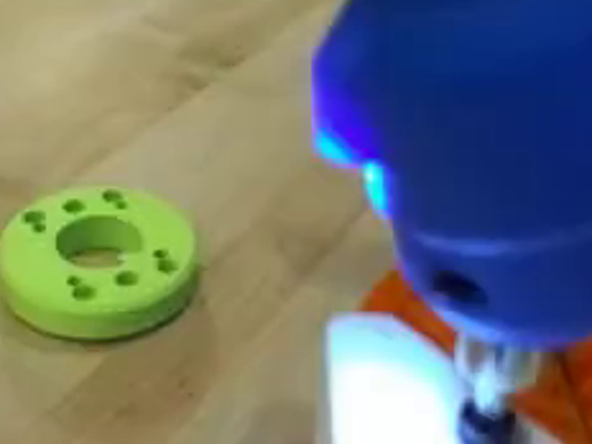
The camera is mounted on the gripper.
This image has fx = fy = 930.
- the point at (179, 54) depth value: 60.4 cm
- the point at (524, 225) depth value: 11.8 cm
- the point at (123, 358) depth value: 38.5 cm
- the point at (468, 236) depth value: 12.3 cm
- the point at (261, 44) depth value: 62.5 cm
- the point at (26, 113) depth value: 53.0 cm
